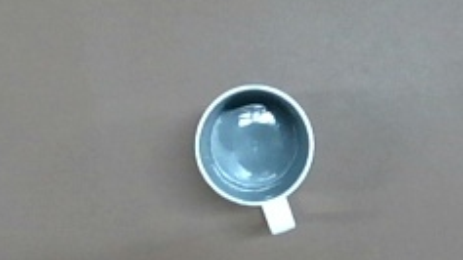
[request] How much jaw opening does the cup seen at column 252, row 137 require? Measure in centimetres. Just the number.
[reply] 8.3
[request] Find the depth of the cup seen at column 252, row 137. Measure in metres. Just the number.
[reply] 0.577
